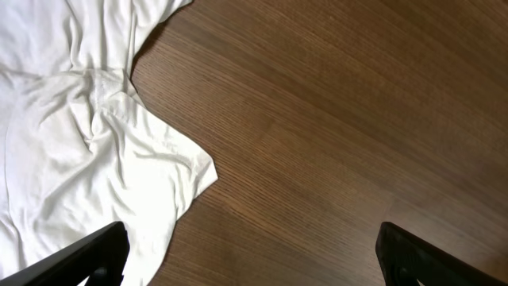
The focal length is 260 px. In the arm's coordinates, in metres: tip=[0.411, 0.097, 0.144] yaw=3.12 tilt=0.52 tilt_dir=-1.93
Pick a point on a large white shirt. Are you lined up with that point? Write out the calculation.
Large white shirt: at (101, 167)
Where the gripper would land: (222, 183)
Gap right in the picture ≈ -0.104 m
Gap up in the picture ≈ 0.016 m
Picture right, in the arm's axes = (cos(yaw), sin(yaw)) = (cos(3.12), sin(3.12)) = (-1.000, 0.022)
Picture up, in the arm's axes = (-sin(yaw), cos(yaw)) = (-0.022, -1.000)
Move = gap right × picture right + gap up × picture up = -0.104 × (-1.000, 0.022) + 0.016 × (-0.022, -1.000) = (0.104, -0.018) m
New position = tip + move = (0.411, 0.097) + (0.104, -0.018) = (0.515, 0.079) m
Distance to move = √(0.104² + (-0.018)²) = 0.106 m
Lined up (within 0.02 m)? 0.106 ≥ 0.02, so no
